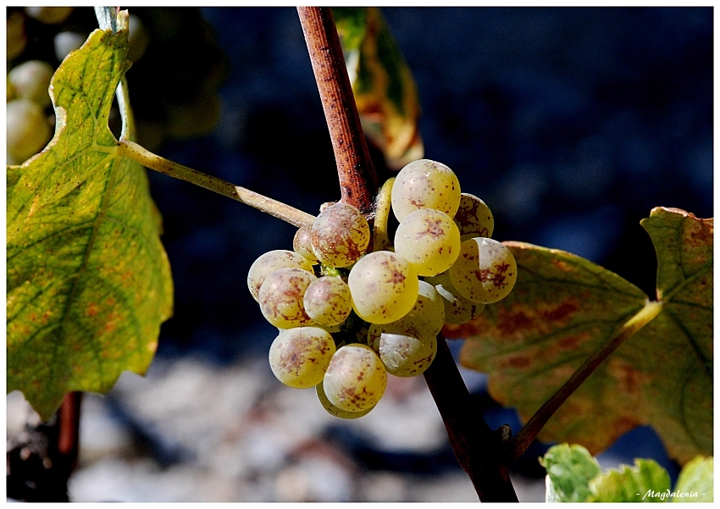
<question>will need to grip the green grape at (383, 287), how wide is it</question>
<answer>1.3 cm</answer>
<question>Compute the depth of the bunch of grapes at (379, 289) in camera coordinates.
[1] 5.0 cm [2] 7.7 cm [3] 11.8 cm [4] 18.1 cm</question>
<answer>4</answer>
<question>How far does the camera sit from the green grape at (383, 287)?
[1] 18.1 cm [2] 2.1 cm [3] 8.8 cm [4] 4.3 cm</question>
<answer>1</answer>
